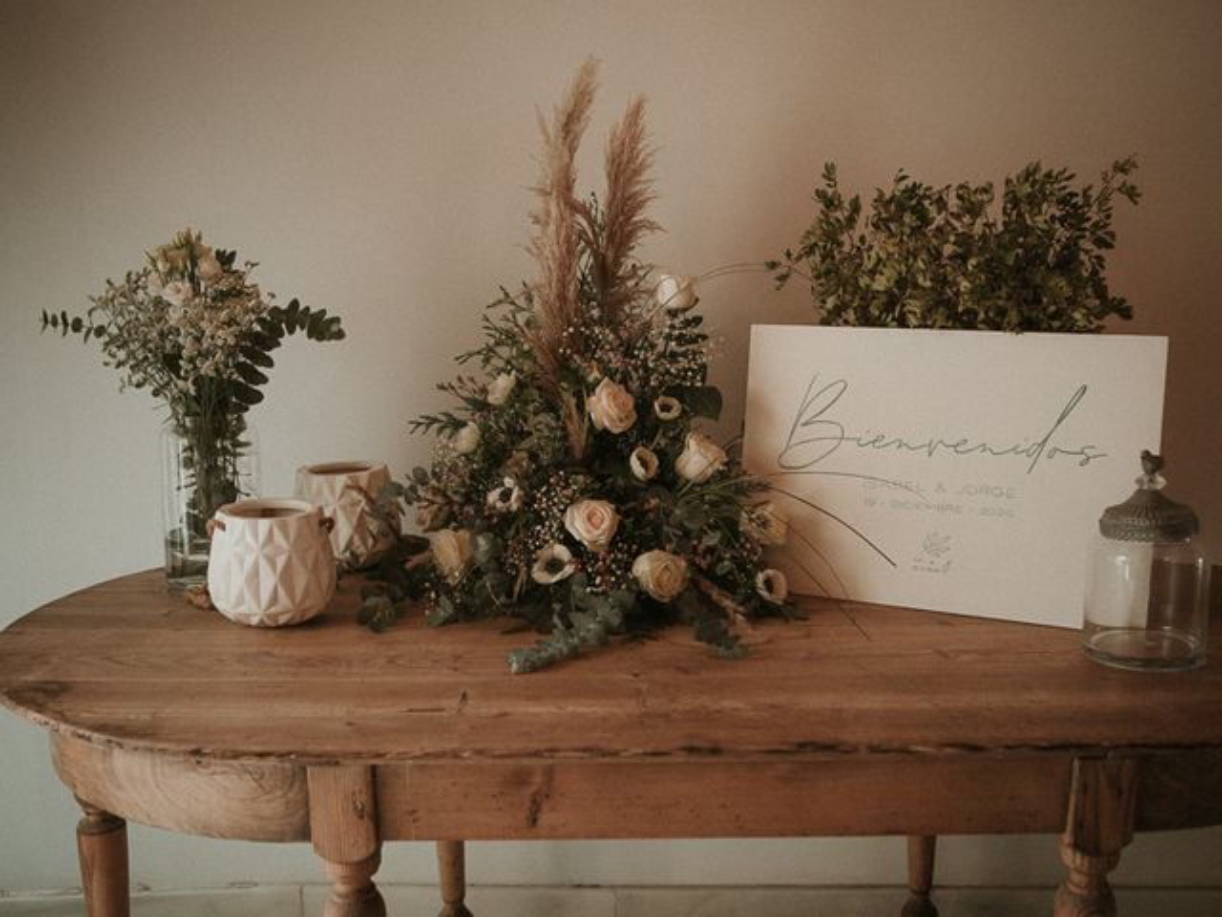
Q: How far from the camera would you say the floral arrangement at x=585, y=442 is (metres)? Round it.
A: It's roughly 1.5 m from the lens.
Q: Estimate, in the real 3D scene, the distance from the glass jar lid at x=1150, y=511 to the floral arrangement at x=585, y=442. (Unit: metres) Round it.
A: approx 0.6 m
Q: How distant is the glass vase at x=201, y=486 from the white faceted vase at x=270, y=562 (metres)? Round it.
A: They're about 0.2 m apart.
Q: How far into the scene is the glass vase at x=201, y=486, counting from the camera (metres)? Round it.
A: The glass vase at x=201, y=486 sits about 1.6 m away.
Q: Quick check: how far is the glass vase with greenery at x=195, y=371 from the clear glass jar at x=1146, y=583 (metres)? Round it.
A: It's about 1.0 m.
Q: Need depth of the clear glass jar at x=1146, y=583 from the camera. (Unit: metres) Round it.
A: I'd say 1.4 m.
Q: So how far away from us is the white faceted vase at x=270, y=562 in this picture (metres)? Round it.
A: About 1.4 m from the camera.
